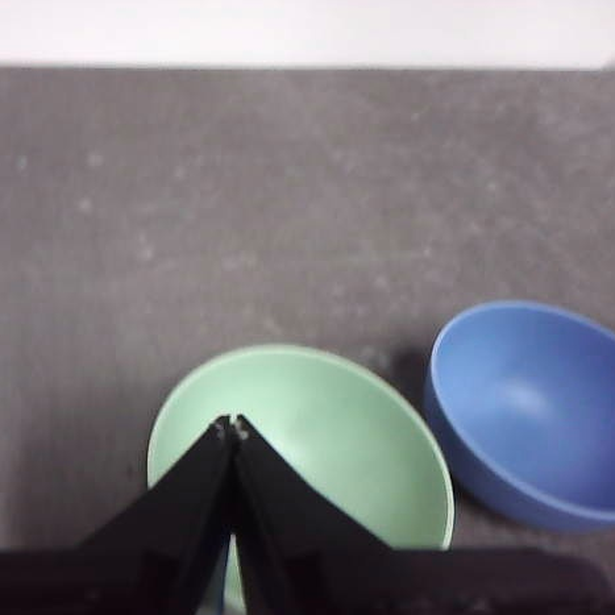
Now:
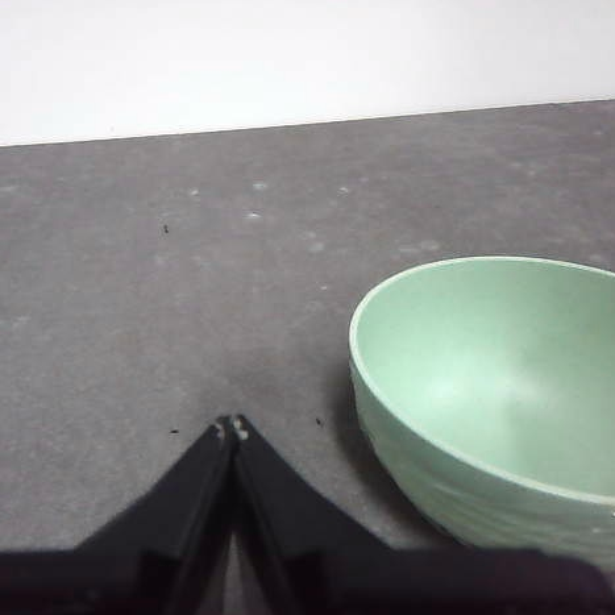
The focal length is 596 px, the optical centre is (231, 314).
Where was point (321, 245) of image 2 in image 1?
[151, 252]
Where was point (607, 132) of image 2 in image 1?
[421, 117]
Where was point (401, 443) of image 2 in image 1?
hidden
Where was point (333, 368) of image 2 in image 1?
[148, 409]
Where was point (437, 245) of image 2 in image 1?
[255, 259]
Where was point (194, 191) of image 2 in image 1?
[22, 161]
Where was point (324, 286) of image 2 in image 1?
[149, 307]
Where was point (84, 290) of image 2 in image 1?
out of view
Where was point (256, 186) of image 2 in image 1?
[90, 159]
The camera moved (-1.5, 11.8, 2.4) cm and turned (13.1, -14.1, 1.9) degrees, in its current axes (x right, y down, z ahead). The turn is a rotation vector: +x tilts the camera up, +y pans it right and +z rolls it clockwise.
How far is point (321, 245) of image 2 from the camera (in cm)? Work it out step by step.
Same point in image 1: (151, 252)
Lens distortion: small
Corrected for the turn = (151, 252) rotated by (-13.1, 14.1, -1.9) degrees = (299, 390)
Parallax in y = 390 − 245 = 145 px
Pixels from centre = 390 − 314 = 76 px
Depth = (focal length × move down − pixels from centre × move ahead) / parallax = (596 × 11.8 − 76 × 2.4) / 145 = (7032.8 − 182.4) / 145 = 6850.4 / 145 = 47.2 cm
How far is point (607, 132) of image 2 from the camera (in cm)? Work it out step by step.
Same point in image 1: (421, 117)
Lens distortion: small
Corrected for the turn = (421, 117) rotated by (-13.1, 14.1, -1.9) degrees = (580, 238)
Parallax in y = 238 − 132 = 106 px
Pixels from centre = 238 − 314 = -76 px
Depth = (focal length × move down − pixels from centre × move ahead) / parallax = (596 × 11.8 − (-76) × 2.4) / 106 = (7032.8 − (-182.4)) / 106 = 7215.2 / 106 = 68.1 cm
